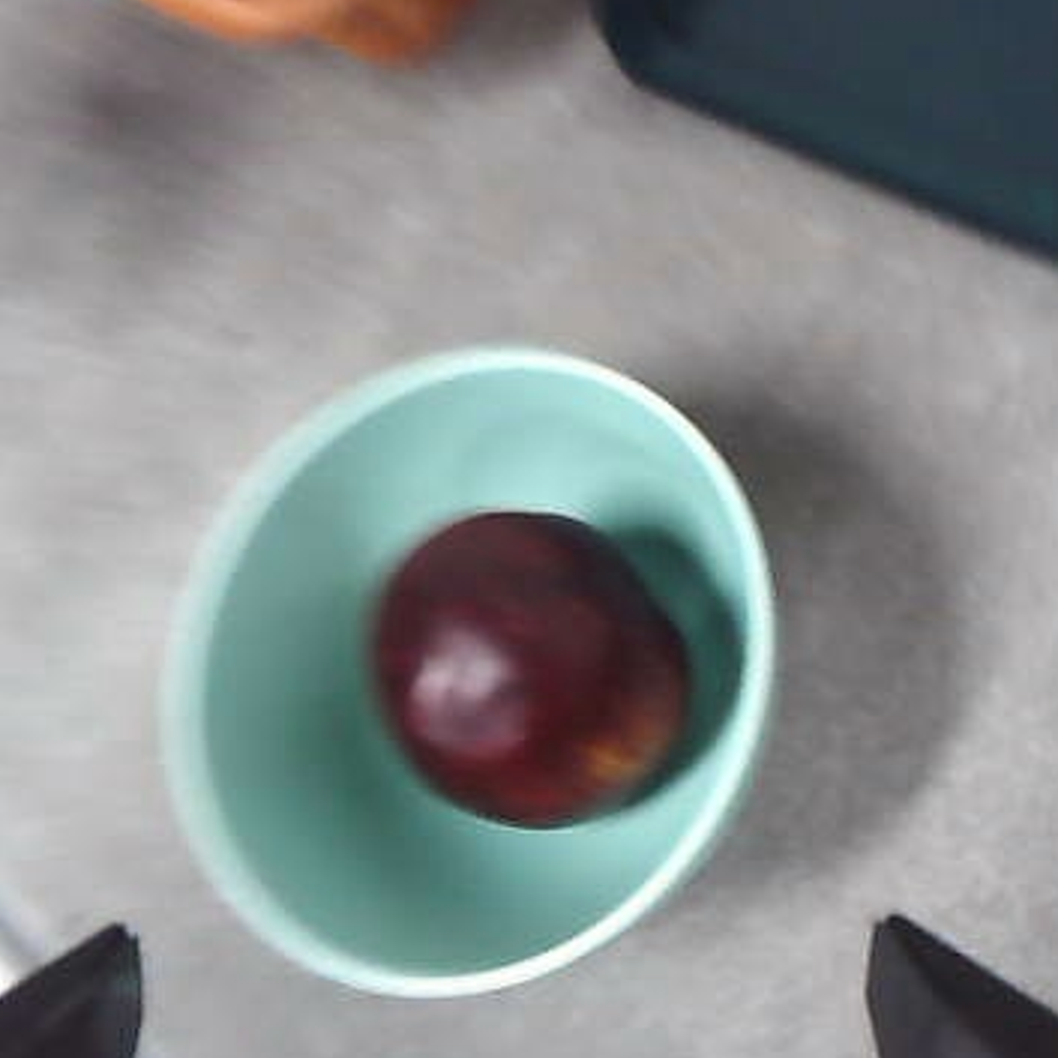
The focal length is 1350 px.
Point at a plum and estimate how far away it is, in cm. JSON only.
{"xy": [531, 669], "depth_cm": 23.0}
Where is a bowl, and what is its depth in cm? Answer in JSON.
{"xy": [268, 798], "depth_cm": 26.9}
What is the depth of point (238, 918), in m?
0.32
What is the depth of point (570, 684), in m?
0.23
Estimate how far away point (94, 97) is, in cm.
41.1
